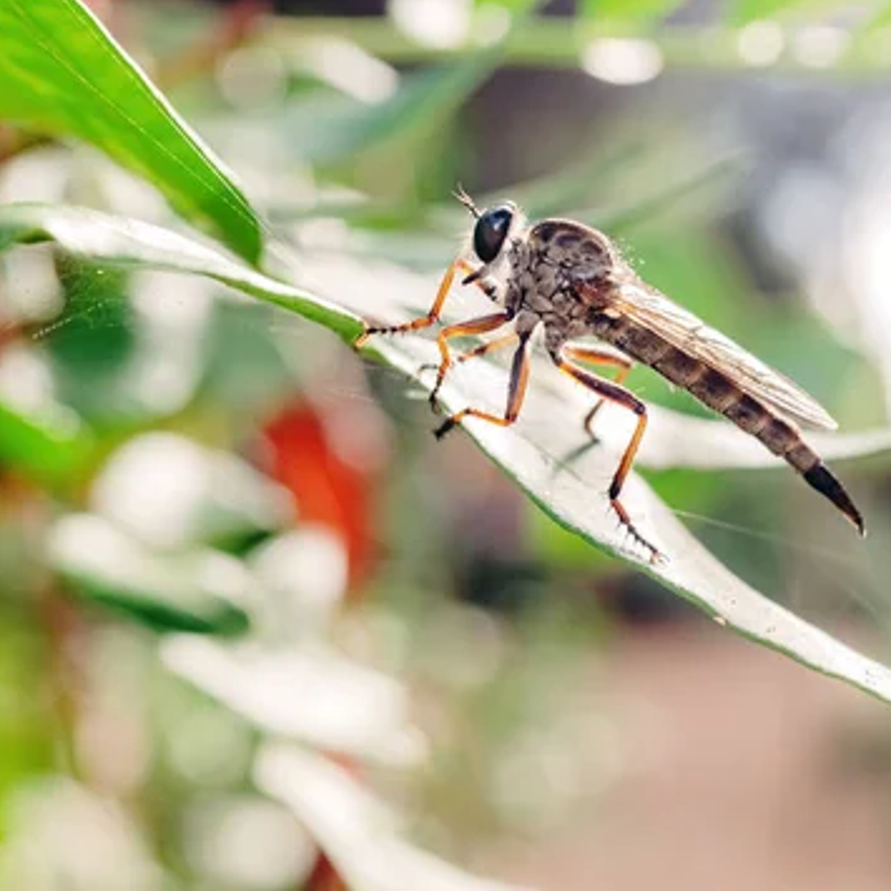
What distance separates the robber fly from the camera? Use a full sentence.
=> The robber fly is at a depth of 8.3 cm.
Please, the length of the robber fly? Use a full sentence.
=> Measured end to end, the robber fly is approximately 1.7 cm.
